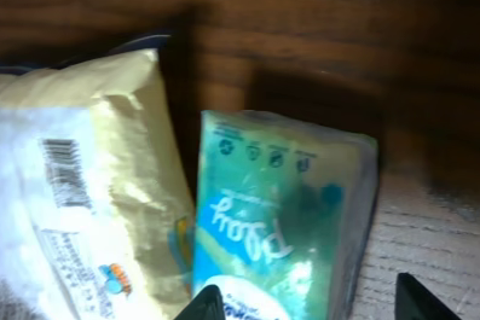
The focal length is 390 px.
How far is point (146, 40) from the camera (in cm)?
12.5
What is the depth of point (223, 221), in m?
0.120
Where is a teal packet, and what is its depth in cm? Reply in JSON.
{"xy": [287, 178], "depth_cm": 10.9}
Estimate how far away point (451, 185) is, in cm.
11.9
